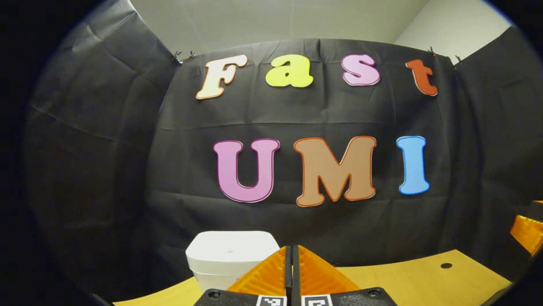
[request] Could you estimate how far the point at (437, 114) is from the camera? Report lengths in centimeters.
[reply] 52.2 centimeters.
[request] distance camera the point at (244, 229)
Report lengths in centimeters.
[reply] 71.2 centimeters.
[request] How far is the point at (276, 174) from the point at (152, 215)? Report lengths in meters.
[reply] 0.726 meters.
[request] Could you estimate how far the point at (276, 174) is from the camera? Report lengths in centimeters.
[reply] 70.6 centimeters.
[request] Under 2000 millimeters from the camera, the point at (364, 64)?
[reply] Yes.
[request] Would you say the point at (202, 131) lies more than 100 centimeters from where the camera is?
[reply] No.
